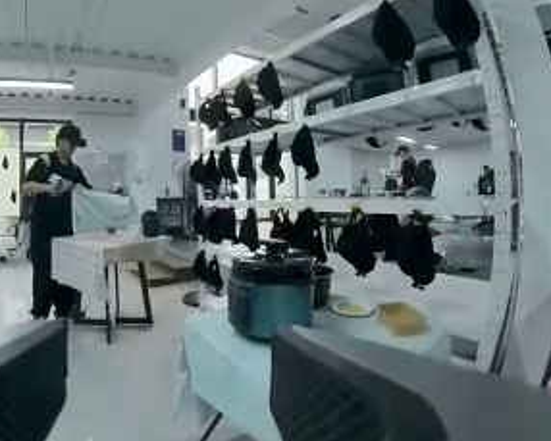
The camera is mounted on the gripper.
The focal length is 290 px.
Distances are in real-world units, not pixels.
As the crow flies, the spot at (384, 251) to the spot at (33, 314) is 3.39 m.
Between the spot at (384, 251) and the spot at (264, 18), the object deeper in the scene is the spot at (384, 251).
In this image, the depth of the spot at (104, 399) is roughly 1.25 m.
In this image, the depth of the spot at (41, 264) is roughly 1.85 m.
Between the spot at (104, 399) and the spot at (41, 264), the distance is 1.33 m.
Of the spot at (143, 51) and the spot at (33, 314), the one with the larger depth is the spot at (143, 51).
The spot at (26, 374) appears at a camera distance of 0.05 m.
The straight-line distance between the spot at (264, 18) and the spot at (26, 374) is 2.94 m.
